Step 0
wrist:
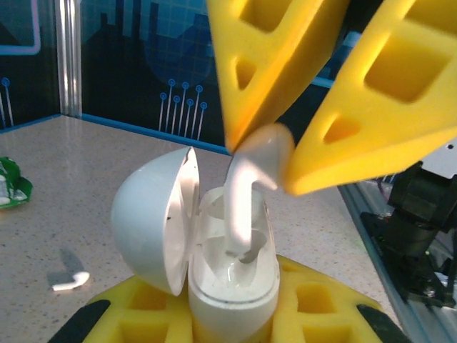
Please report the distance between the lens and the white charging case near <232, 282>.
The white charging case near <232, 282> sits about 2.3 inches away.
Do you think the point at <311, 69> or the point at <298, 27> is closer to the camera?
The point at <298, 27>, by the look of it.
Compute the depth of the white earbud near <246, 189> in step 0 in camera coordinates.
The camera is 2.5 inches from the white earbud near <246, 189> in step 0.
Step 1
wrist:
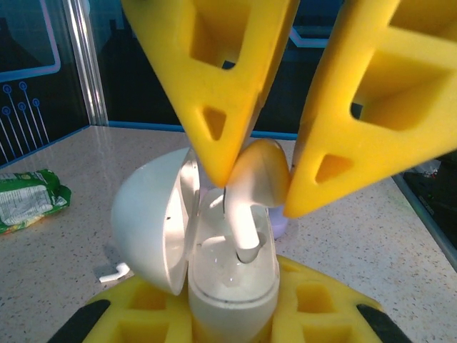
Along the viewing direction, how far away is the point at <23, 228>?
14.0 inches.
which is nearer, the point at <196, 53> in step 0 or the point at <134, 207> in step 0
The point at <134, 207> in step 0, by the look of it.
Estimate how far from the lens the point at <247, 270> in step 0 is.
Estimated at 2.4 inches.
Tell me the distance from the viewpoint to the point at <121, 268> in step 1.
11.2 inches from the camera.
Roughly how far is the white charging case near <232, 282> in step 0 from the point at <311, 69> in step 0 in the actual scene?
~2.4 inches
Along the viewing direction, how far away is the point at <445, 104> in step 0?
1.8 inches from the camera.
